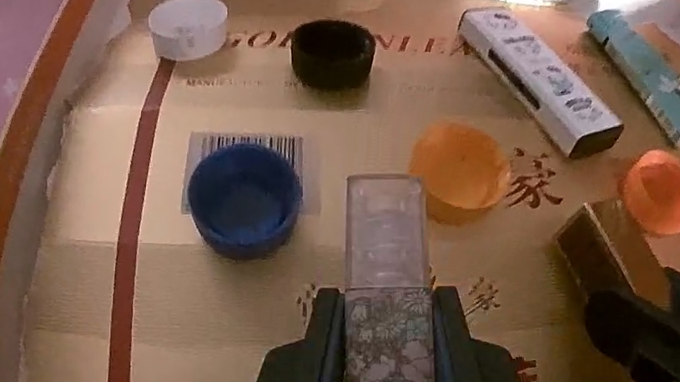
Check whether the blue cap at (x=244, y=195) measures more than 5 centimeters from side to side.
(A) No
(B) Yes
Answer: (A) No
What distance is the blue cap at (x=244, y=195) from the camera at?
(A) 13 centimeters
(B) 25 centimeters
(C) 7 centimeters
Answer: (A) 13 centimeters
